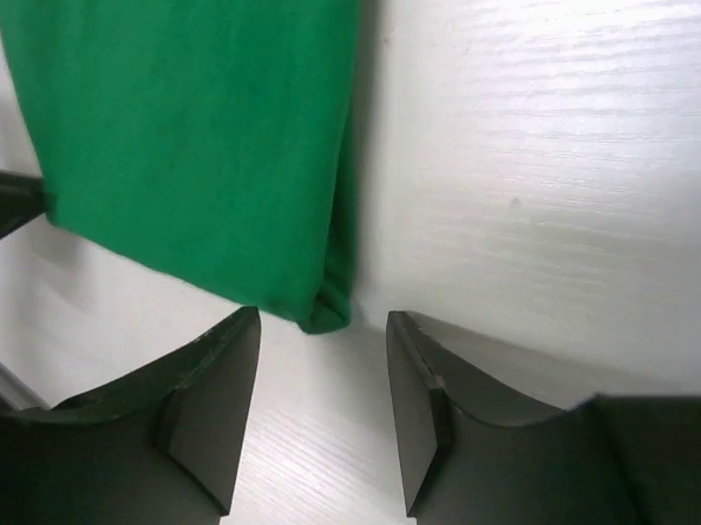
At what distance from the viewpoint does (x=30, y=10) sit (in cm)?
22.0

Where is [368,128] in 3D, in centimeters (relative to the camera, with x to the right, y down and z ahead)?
(0.5, -4.1, 14.1)

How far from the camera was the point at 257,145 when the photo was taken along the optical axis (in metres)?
0.158

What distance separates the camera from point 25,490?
4.3 cm

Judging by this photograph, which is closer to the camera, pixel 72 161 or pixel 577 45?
pixel 577 45

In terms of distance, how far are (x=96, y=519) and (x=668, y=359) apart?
120 millimetres

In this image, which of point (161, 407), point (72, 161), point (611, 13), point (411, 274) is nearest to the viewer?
point (161, 407)

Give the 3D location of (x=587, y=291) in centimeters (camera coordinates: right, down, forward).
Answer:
(5.9, 0.7, 11.6)

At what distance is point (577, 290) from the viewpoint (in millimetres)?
117

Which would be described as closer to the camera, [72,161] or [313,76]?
[313,76]

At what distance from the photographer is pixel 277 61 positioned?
14.4 centimetres

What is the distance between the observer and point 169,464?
0.072 meters

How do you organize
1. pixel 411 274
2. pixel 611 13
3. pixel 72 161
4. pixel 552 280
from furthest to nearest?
pixel 72 161, pixel 411 274, pixel 552 280, pixel 611 13

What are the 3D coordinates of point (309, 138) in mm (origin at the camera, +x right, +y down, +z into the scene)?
(-13, -38, 143)

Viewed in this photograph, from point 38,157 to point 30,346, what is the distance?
206 mm

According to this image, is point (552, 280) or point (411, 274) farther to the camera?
point (411, 274)

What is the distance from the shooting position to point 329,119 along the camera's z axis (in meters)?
0.138

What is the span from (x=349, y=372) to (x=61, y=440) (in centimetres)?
13.1

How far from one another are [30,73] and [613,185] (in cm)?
27.5

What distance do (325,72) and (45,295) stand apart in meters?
0.308

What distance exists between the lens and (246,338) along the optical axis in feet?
0.434

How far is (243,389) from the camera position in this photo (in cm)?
12.9

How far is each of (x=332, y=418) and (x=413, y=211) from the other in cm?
9.3
